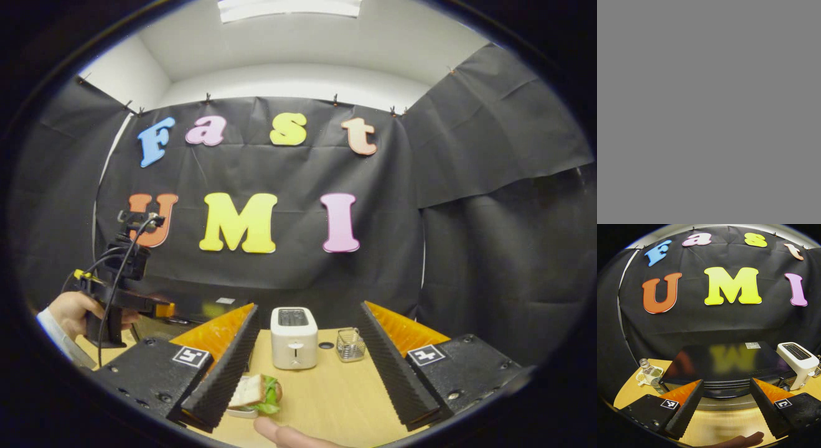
distance from the black electric oven at (723, 362) to the white toaster at (799, 361) is roughly 24cm
From point (677, 368) to point (726, 347) it is 17cm.
The z-distance from the camera to the black electric oven at (723, 362) is 23cm.
